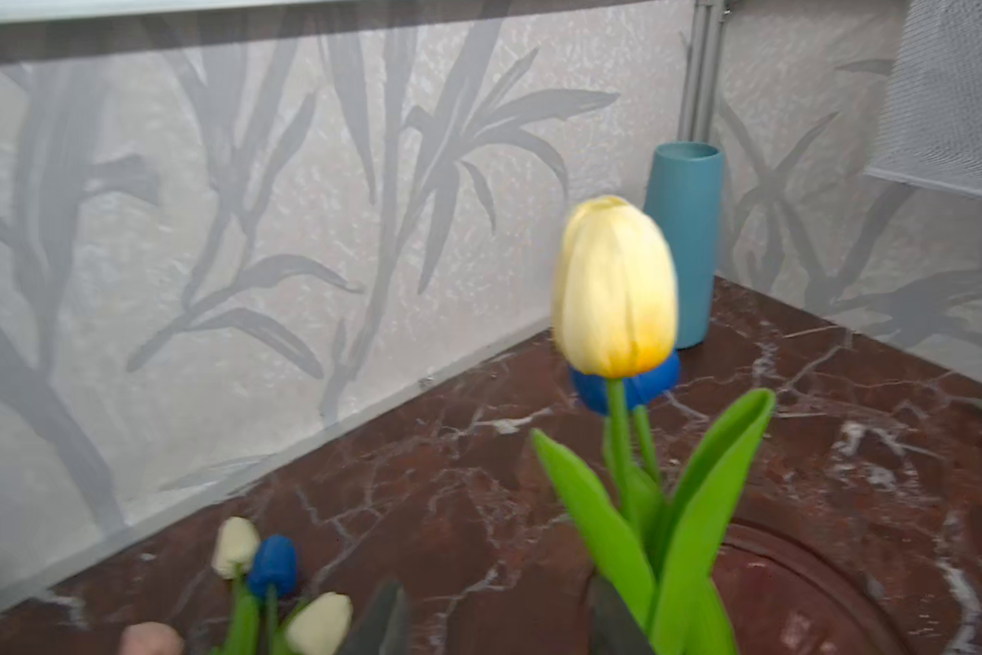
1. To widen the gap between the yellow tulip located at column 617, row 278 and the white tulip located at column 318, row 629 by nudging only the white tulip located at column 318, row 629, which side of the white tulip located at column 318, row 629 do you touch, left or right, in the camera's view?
right
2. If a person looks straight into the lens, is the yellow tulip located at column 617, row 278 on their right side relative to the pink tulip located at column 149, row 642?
no
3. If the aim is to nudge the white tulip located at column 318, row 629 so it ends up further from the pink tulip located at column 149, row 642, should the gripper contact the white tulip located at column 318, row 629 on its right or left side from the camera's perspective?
left
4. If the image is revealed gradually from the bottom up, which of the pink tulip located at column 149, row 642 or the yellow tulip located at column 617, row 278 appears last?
the yellow tulip
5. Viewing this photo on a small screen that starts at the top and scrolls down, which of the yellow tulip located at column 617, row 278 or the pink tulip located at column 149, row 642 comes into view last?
the pink tulip
